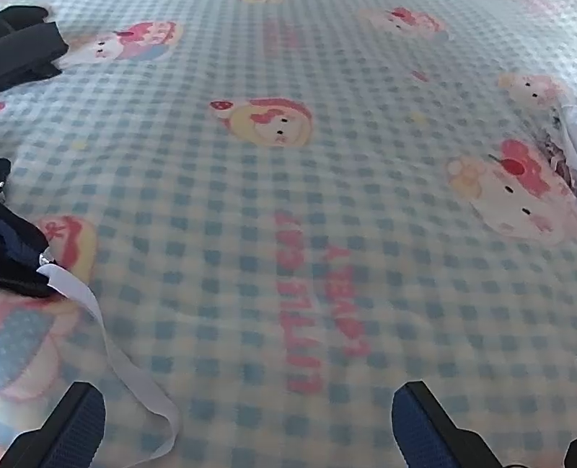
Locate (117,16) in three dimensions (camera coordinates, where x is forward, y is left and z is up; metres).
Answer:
(0.785, 0.337, 0.456)

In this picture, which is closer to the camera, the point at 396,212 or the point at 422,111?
the point at 396,212

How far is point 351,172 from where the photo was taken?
445 millimetres

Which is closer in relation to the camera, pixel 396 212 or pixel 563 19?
pixel 396 212

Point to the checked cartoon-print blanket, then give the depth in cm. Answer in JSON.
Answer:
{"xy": [256, 224], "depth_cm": 37.2}

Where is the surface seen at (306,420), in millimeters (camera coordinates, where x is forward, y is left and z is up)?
(252, -12, -112)

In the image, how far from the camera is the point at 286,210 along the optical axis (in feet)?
1.28

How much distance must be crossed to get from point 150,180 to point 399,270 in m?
0.24

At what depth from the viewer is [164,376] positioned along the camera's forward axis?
0.855 feet

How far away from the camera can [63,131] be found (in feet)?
1.52

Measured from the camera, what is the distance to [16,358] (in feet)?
0.75

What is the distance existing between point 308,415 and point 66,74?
59.0cm

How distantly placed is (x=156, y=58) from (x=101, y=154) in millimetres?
273

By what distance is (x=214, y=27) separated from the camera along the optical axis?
2.468ft

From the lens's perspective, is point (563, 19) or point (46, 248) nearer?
point (46, 248)

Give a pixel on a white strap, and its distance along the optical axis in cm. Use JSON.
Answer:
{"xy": [143, 389], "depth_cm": 25.3}

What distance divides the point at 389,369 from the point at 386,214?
0.16m

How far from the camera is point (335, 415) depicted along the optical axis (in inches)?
10.12

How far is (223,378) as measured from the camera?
265mm
